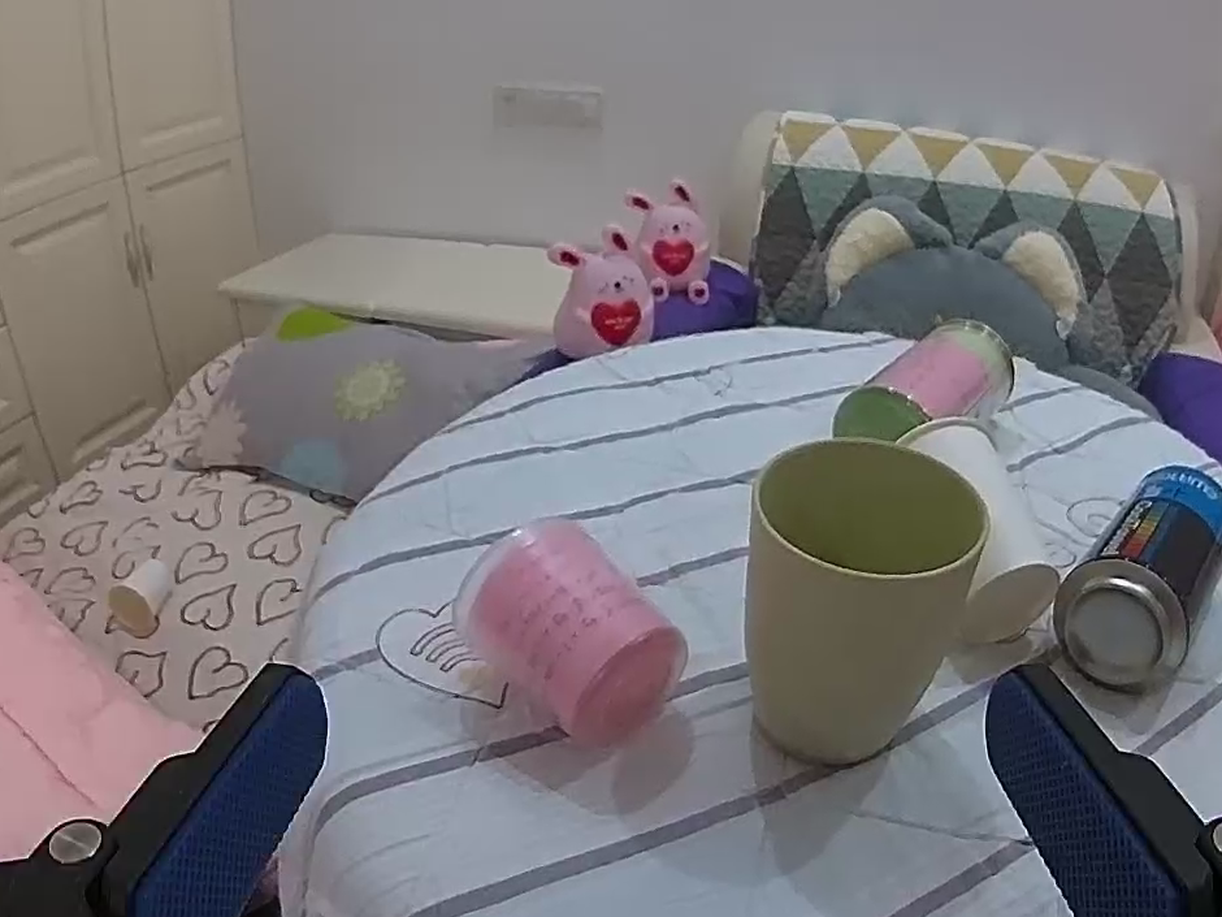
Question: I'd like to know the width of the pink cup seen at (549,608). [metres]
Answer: Around 0.056 metres across.

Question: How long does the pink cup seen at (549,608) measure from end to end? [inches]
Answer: Somewhere around 3.3 inches.

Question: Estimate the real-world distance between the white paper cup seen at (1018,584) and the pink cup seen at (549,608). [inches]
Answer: Around 7.4 inches.

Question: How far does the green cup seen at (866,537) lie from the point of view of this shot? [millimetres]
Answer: Close to 282 millimetres.

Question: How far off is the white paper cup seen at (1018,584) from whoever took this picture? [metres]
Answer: Around 0.299 metres.

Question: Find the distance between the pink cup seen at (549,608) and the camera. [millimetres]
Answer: Looks like 270 millimetres.

